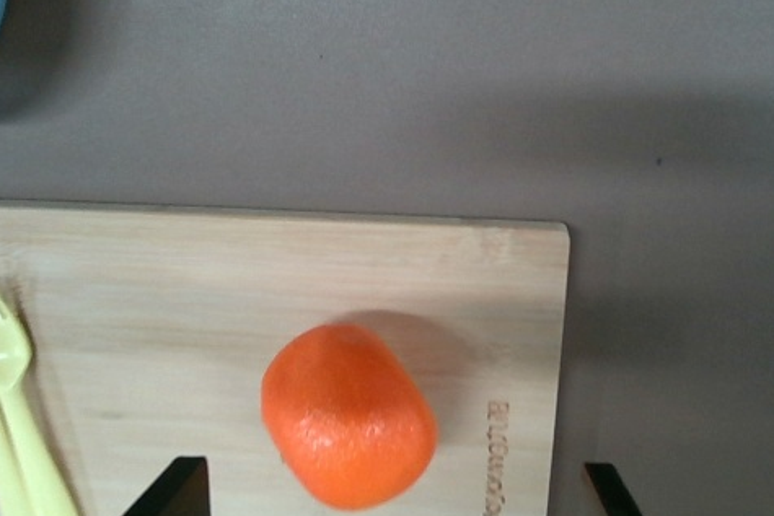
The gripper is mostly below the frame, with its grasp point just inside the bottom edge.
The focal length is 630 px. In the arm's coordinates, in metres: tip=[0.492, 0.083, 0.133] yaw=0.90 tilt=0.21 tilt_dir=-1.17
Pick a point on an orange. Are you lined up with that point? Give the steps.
Orange: at (349, 420)
Going straight down, the gripper lands at: (440, 319)
Gap right in the image ~ -0.028 m
Gap up in the image ~ -0.016 m
Image right, in the arm's axes = (cos(yaw), sin(yaw)) = (cos(0.90), sin(0.90)) = (0.622, 0.783)
Image up, in the arm's axes = (-sin(yaw), cos(yaw)) = (-0.783, 0.622)
Move = gap right * image right + gap up * image up = -0.028 * (0.622, 0.783) + (-0.016) * (-0.783, 0.622) = (-0.005, -0.032) m
Goal = tip + move = (0.492, 0.083) + (-0.005, -0.032) = (0.487, 0.051) m
Distance to move = sqrt((-0.005)**2 + (-0.032)**2) = 0.032 m
Lined up (within 0.02 m)? 0.032 >= 0.02, so no
